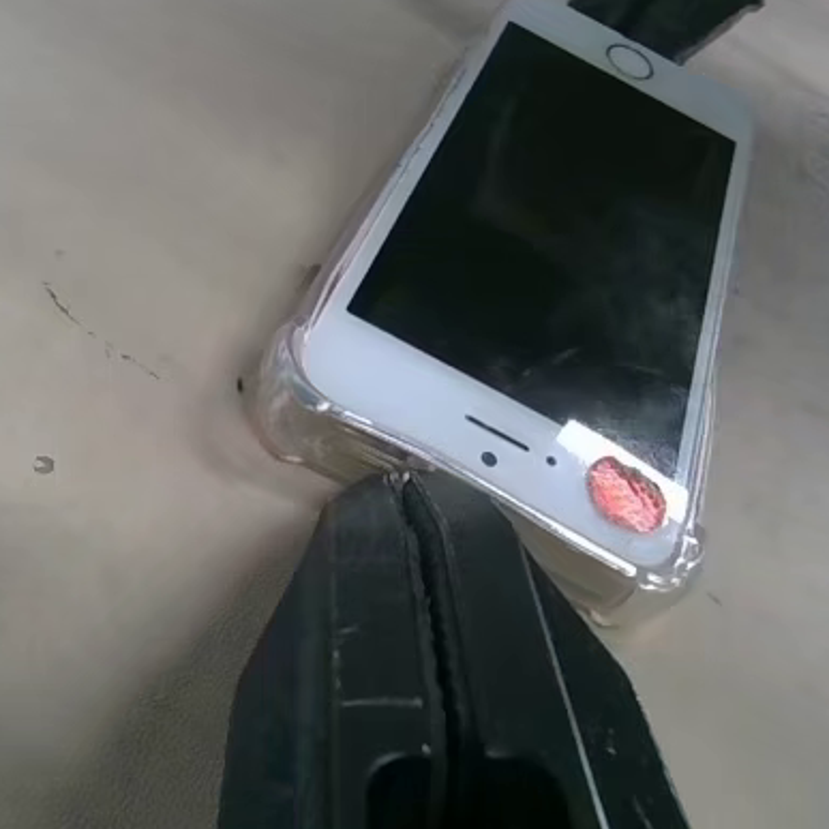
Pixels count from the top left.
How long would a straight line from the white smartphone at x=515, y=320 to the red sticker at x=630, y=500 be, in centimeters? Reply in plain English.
2.9 cm
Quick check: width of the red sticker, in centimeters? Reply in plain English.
Maybe 1.1 cm.
